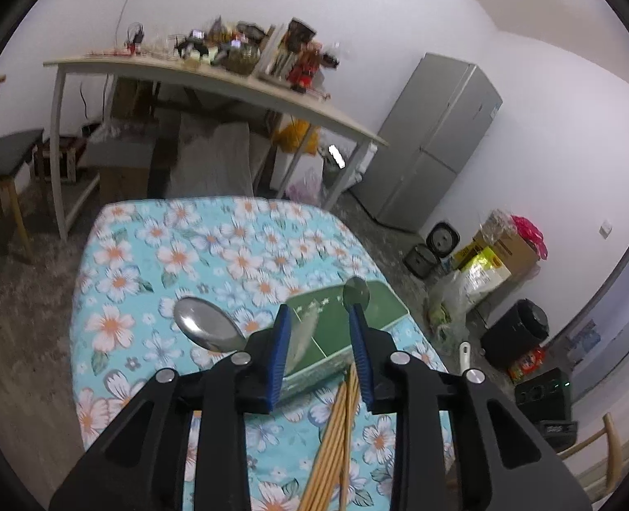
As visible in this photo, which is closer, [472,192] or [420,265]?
[420,265]

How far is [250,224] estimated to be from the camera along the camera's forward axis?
18.50 inches

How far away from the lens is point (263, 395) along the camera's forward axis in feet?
0.219

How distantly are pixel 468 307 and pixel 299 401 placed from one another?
5.108ft

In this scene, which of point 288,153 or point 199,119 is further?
point 288,153

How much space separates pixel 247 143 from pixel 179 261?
1044 millimetres

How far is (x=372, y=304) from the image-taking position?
0.262 meters

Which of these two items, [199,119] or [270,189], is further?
[270,189]

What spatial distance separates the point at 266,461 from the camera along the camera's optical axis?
0.198 meters

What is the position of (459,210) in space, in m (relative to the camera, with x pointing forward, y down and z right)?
(2.033, -0.415, 1.338)

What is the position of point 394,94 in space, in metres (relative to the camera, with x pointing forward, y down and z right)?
(1.885, -1.468, 0.721)

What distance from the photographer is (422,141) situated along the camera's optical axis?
166.4 cm

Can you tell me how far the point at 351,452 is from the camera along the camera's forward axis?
0.782 ft

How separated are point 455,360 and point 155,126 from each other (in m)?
1.946

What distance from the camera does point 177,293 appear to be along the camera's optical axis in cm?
30.5

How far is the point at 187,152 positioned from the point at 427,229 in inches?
86.52

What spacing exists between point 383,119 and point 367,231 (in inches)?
43.91

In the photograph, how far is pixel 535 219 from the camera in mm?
1385

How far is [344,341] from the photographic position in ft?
0.670

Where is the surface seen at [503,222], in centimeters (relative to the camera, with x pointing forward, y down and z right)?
(139.0, -22.4, 132.0)

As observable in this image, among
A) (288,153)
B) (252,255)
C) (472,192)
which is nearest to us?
(252,255)

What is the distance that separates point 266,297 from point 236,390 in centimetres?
31.2

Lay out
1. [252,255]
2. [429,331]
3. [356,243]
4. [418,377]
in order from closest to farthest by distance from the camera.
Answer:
[418,377]
[252,255]
[356,243]
[429,331]
